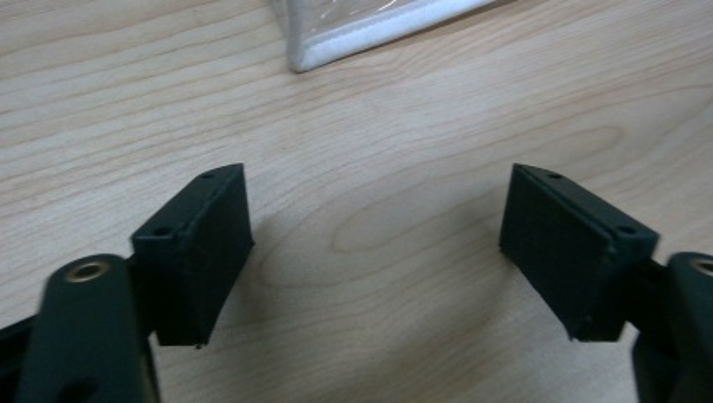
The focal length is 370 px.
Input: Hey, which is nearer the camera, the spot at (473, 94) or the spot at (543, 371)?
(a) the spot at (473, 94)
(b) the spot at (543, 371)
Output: b
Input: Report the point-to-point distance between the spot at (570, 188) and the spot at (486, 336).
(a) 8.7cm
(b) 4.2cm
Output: b
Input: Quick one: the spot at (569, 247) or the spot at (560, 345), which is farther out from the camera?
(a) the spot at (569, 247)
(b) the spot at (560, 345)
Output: b
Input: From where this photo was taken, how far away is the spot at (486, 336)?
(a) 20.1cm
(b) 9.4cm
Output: b
